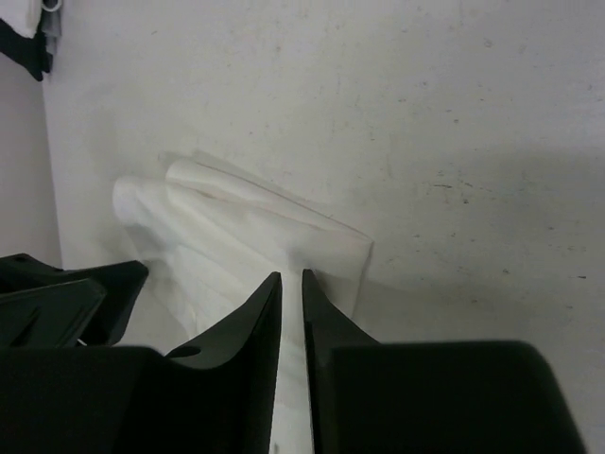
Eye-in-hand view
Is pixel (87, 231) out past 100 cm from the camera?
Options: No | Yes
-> No
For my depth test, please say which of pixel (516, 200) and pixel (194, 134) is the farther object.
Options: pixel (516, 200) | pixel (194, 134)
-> pixel (194, 134)
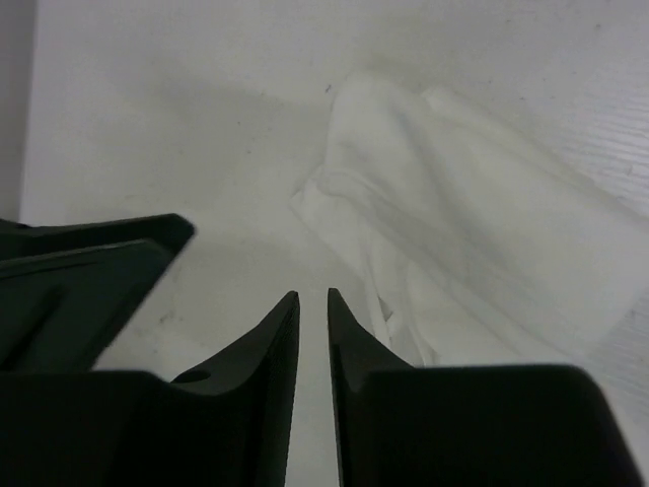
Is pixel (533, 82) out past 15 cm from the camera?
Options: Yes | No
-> Yes
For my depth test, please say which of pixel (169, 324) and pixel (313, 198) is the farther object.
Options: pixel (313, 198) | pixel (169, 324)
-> pixel (169, 324)
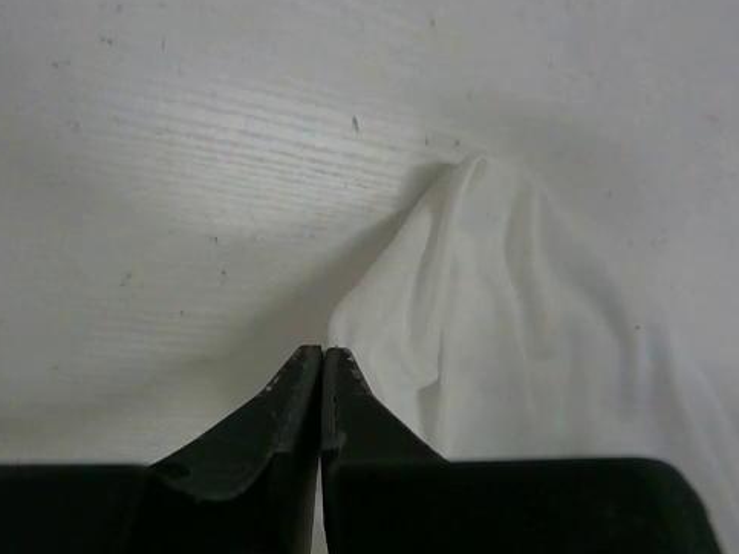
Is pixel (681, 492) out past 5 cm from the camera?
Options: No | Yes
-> No
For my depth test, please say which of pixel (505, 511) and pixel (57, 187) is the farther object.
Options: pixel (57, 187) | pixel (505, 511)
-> pixel (57, 187)
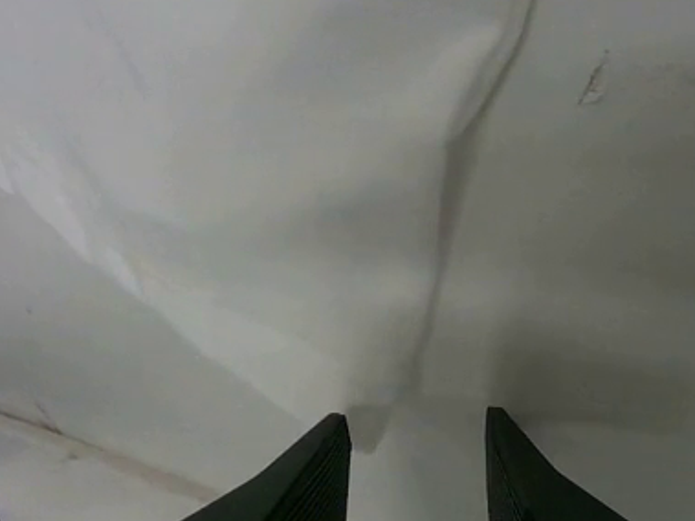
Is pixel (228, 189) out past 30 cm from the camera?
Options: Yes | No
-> No
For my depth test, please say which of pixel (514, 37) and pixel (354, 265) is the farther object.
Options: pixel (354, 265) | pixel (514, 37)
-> pixel (354, 265)
